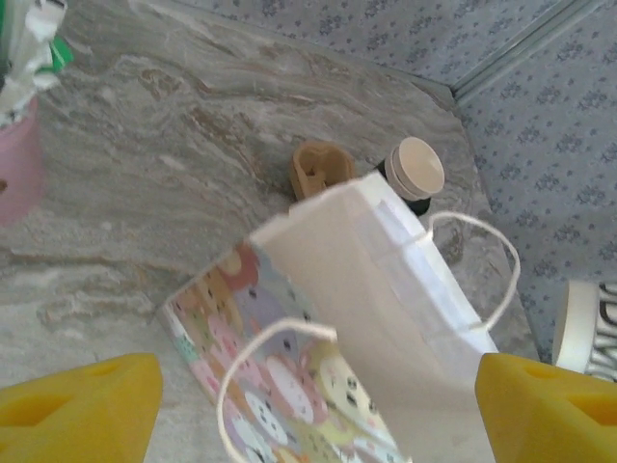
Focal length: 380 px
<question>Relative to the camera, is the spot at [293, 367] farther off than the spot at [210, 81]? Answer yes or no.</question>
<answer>no</answer>
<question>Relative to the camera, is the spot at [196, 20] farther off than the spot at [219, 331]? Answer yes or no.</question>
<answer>yes</answer>
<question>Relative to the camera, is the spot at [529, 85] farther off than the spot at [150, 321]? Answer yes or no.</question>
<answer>yes</answer>
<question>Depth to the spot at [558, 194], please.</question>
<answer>30.8 inches</answer>
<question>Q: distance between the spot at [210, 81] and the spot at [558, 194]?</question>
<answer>28.2 inches</answer>
